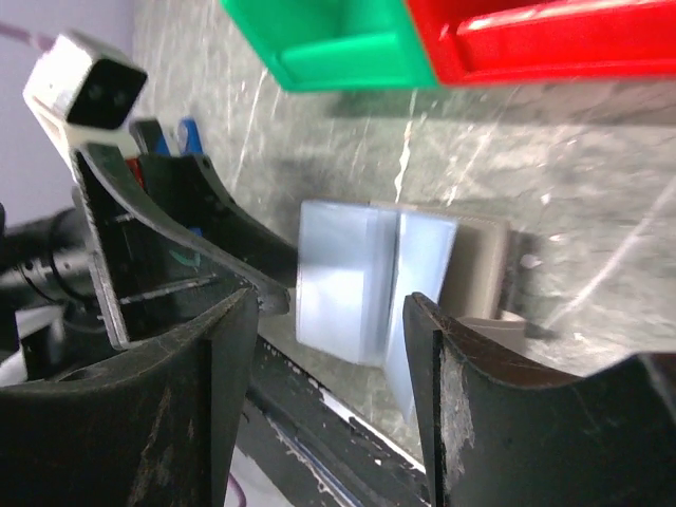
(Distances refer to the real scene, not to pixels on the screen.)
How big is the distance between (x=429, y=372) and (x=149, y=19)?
23.11 inches

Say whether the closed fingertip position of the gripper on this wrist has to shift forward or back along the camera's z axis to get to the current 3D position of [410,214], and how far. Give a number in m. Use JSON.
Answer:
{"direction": "forward", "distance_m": 0.073}

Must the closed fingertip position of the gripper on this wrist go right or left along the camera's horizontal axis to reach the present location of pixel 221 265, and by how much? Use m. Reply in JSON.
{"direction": "left", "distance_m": 0.056}

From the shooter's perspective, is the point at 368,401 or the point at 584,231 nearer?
the point at 584,231

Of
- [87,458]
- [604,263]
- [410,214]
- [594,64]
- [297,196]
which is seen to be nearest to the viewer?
[87,458]

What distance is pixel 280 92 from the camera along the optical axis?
32.3 centimetres

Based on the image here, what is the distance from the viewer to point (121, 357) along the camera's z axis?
0.088 m

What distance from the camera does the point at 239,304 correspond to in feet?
0.422

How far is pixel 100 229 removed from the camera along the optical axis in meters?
0.194

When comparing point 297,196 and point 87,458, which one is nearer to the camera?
point 87,458

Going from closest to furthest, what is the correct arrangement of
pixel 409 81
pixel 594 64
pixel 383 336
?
pixel 594 64, pixel 409 81, pixel 383 336

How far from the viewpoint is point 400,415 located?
25.4cm

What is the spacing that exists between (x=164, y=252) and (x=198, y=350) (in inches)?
4.98

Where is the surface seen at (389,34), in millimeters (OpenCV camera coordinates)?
(19, -94, 180)

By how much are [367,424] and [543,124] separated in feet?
0.688

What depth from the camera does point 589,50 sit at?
134 mm

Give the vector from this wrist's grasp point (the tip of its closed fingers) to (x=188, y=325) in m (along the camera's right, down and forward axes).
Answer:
(-0.038, 0.003, -0.040)

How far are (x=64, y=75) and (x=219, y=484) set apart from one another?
0.206 meters

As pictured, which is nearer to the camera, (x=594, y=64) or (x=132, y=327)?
(x=594, y=64)

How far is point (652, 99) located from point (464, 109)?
80mm

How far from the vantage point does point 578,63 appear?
0.458 ft

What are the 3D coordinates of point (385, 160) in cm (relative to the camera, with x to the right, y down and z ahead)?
(2.3, -5.4, 25.0)

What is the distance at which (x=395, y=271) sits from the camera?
235 mm

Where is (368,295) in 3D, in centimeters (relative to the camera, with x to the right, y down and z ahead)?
(1.3, 2.6, 24.4)

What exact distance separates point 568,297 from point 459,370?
0.124 metres

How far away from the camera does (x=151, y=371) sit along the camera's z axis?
7.7 cm

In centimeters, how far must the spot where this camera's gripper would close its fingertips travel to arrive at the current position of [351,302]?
10.0
